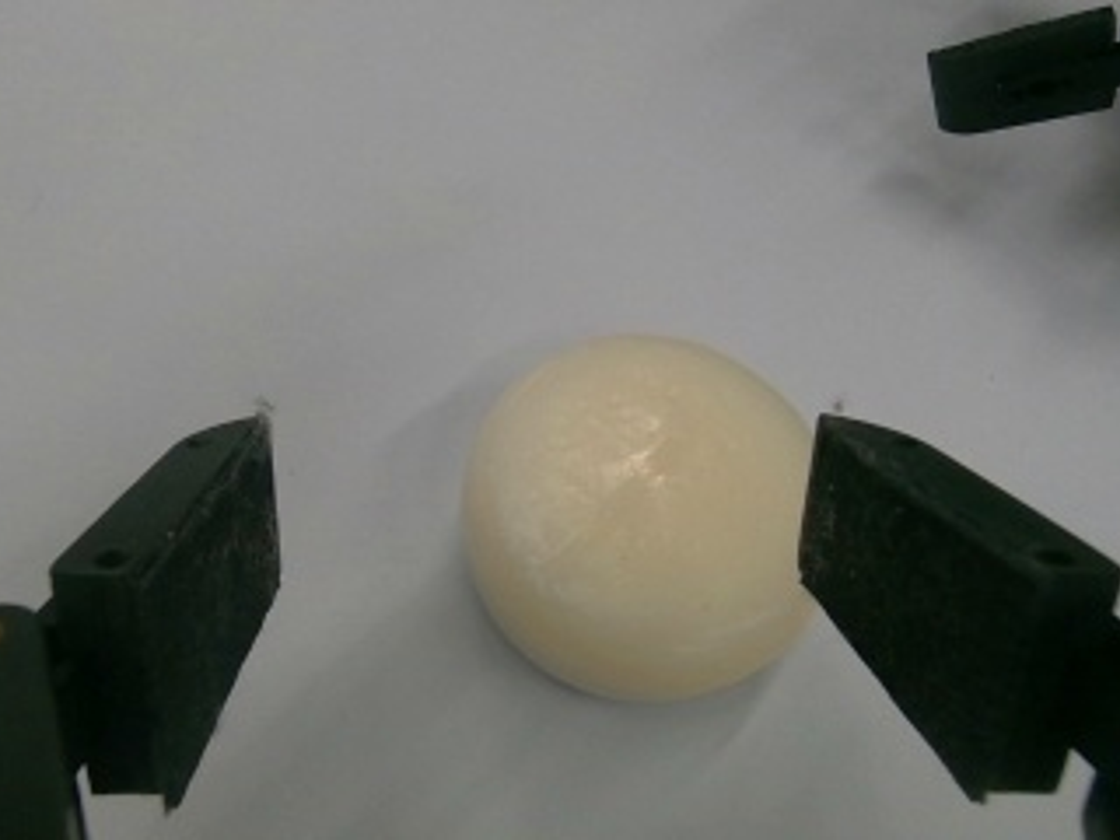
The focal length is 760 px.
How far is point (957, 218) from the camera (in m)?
0.221
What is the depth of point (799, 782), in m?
0.138
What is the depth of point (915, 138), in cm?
24.0
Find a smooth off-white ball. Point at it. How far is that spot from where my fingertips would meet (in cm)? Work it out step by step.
Where the fingertips would meet: at (527, 470), depth ≈ 11.4 cm
Smooth off-white ball: at (635, 491), depth ≈ 12.7 cm
Ahead = object depth - fingertip depth = 12.7 - 11.4 = 1.3 cm
Right of the fingertips ≈ 1.9 cm
Down from the fingertips ≈ 0.4 cm
Straight-line distance = sqrt(ahead^2 + right^2 + down^2) = sqrt(1.3^2 + 1.9^2 + 0.4^2) = 2.3 cm
